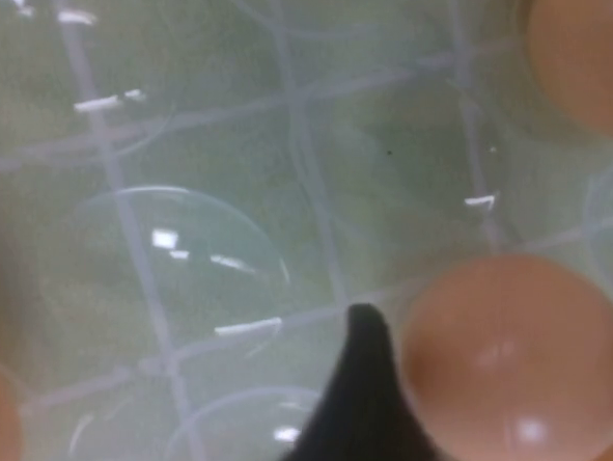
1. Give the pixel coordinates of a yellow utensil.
I can't answer that: there isn't a yellow utensil in the photo.
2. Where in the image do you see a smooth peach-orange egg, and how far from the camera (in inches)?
(x=516, y=362), 4.6 inches
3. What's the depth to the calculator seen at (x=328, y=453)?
This photo doesn't show any calculator.
